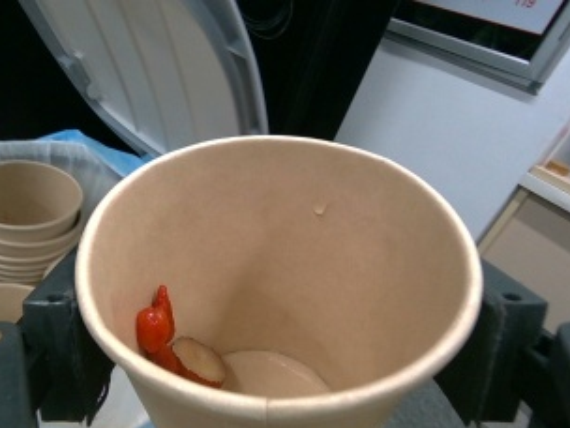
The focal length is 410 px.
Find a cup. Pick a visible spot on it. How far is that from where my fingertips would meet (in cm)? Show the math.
Where the fingertips would meet: at (259, 249), depth ≈ 11.2 cm
Cup: at (282, 282), depth ≈ 13.9 cm
Forward = object depth - fingertip depth = 13.9 - 11.2 = 2.7 cm
Right of the fingertips ≈ 1.0 cm
Down from the fingertips ≈ 1.3 cm
Total distance = √(forward² + right² + down²) = √(2.7² + 1.0² + 1.3²) = 3.2 cm
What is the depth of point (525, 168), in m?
1.171
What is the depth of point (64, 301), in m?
0.069
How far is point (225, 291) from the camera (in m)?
0.140
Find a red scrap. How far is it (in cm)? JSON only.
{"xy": [154, 329], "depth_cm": 9.5}
